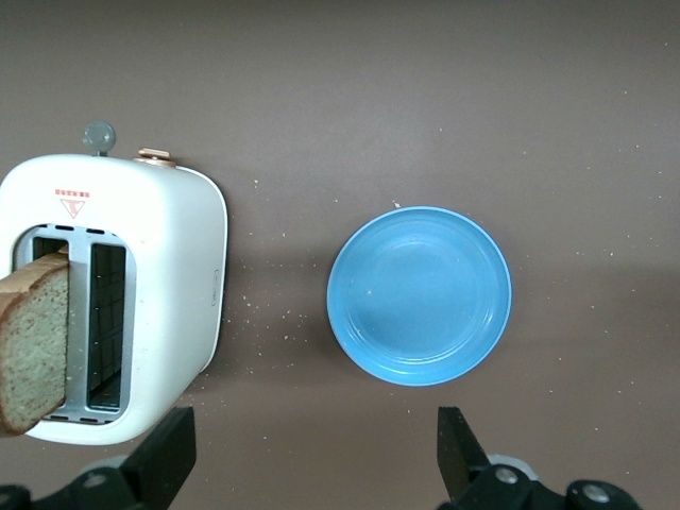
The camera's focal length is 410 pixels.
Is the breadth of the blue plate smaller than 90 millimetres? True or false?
false
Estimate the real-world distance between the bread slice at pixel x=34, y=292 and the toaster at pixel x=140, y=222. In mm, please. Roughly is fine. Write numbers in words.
seventy-eight millimetres
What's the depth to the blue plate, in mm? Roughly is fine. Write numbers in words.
four hundred sixty-one millimetres
